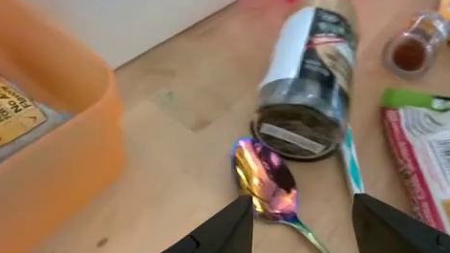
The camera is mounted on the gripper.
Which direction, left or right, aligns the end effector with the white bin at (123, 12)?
left

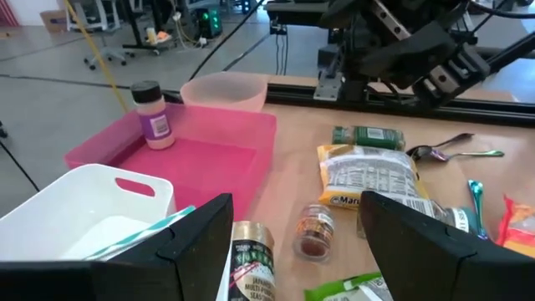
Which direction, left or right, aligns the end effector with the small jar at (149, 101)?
left

